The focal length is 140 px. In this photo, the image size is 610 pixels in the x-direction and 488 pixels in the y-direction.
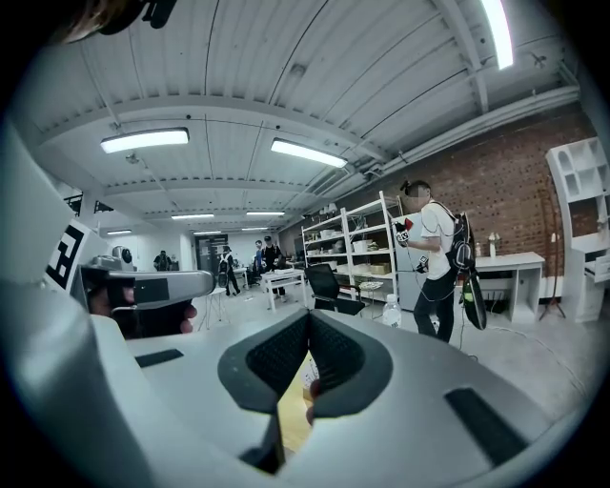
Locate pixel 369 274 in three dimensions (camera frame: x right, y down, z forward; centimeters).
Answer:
(112.8, 64.0, 251.0)

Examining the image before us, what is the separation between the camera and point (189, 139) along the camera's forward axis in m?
1.160

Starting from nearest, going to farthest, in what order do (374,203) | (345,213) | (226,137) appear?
(226,137) → (374,203) → (345,213)

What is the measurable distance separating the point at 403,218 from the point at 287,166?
2343 millimetres

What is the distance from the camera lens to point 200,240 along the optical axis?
201.19 inches

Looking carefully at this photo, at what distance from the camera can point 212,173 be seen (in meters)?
2.477

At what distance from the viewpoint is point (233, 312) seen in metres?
2.805

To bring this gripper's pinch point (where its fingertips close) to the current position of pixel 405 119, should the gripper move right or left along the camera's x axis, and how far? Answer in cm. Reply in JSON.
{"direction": "right", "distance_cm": 145.5}

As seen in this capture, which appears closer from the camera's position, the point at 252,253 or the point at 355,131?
the point at 355,131

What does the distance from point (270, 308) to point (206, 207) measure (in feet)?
12.275

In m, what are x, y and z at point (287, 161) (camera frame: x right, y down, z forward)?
(-0.406, -1.503, 2.555)

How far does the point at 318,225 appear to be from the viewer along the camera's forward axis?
380.4 cm

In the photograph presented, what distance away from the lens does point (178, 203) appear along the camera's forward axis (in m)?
3.304

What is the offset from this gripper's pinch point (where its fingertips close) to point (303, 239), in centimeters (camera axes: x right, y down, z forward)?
(-15.3, -4.8, 459.8)

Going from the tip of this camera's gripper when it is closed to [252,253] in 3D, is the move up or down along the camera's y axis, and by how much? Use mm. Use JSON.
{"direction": "down", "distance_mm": 501}

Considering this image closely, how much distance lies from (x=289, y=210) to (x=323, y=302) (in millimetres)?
4107

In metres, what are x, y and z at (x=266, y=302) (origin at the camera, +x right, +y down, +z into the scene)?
(-1.068, 1.605, 3.403)

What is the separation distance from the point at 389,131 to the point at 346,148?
0.793 m

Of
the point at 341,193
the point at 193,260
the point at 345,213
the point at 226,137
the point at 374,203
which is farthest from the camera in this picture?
the point at 193,260

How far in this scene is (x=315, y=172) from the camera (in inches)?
123.16

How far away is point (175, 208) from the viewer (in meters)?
3.612

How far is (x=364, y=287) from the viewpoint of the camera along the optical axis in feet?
7.318

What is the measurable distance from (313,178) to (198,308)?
4.345 metres

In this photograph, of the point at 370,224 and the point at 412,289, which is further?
the point at 370,224

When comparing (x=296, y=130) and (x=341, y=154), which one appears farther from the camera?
(x=341, y=154)

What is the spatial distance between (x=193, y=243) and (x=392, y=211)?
7.015 m

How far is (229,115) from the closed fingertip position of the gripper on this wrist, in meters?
2.180
